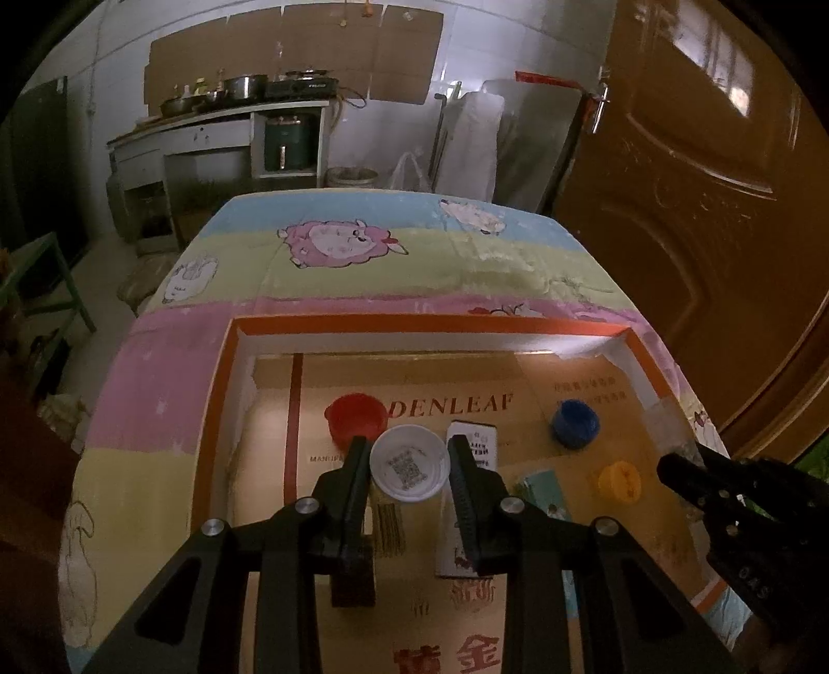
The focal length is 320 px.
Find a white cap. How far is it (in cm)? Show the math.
Location: (410, 459)
Edges: (409, 424), (409, 502)
Size in pixels = 502 − 424 = 78 px
True size ≈ 2.9 cm
Distance from the camera = focal length × true size ÷ size in pixels = 320 × 2.9 ÷ 78 = 11.9 cm
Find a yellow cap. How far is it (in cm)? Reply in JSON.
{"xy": [620, 483], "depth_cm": 14.5}
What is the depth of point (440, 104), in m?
1.40
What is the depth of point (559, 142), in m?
0.86
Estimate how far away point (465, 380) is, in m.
0.20
